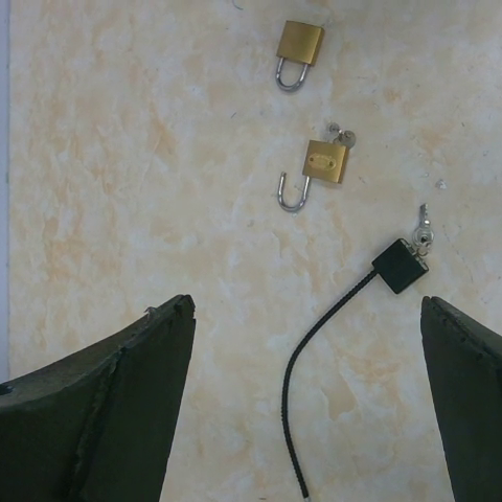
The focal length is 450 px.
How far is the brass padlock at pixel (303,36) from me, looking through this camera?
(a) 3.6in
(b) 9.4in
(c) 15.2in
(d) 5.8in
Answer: (c)
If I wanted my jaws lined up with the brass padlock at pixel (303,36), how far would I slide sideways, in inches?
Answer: 0.1in left
